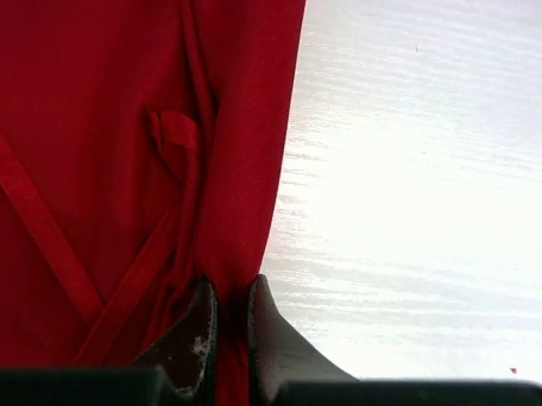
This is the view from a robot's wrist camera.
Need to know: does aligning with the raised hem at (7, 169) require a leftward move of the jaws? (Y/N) Y
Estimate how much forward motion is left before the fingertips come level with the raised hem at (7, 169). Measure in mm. 29 millimetres
